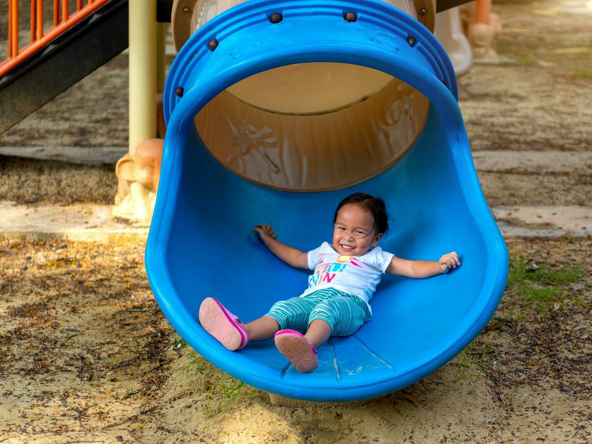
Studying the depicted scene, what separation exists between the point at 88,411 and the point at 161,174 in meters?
0.87

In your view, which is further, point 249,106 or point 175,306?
point 249,106

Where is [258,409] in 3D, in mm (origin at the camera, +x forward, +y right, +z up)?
(2366, -125, -627)

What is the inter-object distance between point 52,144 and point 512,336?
3980mm

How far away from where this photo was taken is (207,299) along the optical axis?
2196 millimetres

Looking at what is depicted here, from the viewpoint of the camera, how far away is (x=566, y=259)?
367cm

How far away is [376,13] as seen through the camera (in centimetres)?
258

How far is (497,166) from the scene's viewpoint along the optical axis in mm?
5157

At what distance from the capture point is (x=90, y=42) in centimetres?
415

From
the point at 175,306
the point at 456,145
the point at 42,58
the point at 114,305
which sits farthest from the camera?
the point at 42,58

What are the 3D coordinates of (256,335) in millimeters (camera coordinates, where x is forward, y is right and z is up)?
(2291, -129, -368)

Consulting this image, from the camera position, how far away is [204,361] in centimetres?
270

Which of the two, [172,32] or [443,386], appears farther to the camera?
[172,32]

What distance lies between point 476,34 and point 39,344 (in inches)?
319

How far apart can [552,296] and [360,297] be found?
1.12m

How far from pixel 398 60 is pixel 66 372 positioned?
1646 mm

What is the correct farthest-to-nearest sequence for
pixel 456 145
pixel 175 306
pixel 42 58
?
1. pixel 42 58
2. pixel 456 145
3. pixel 175 306

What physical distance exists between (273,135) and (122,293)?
109 centimetres

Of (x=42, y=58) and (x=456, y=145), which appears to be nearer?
(x=456, y=145)

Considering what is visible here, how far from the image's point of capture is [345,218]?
9.28 feet

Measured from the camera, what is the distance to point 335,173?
3472mm

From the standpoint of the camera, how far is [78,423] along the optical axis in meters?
2.31

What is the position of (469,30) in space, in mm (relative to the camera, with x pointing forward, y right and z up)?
(9603, 2351, 2598)
